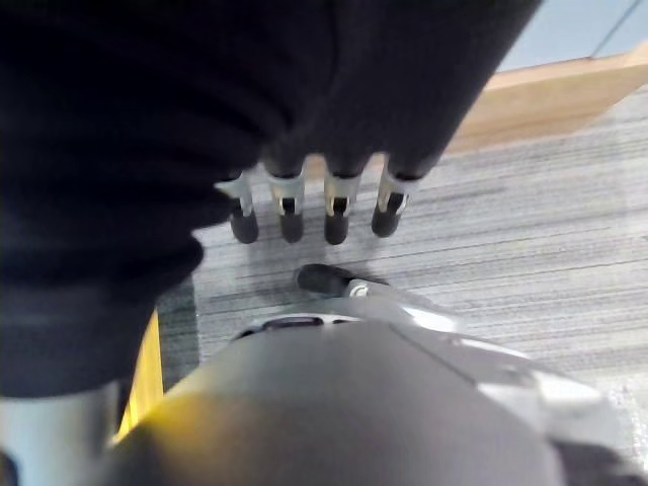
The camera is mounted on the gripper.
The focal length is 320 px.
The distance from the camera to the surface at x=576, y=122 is 535 mm.
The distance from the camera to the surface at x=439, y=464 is 64 mm.
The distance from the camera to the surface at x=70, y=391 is 60 mm.
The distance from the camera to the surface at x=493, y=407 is 81 mm.
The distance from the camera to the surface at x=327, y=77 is 68 mm.
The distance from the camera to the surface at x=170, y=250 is 63 mm.
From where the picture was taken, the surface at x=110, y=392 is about 67 mm away.
